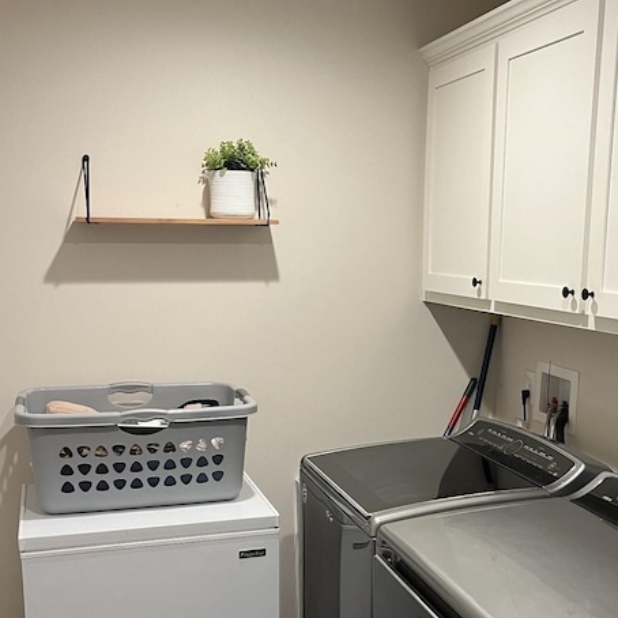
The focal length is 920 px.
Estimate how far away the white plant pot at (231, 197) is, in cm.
272.9
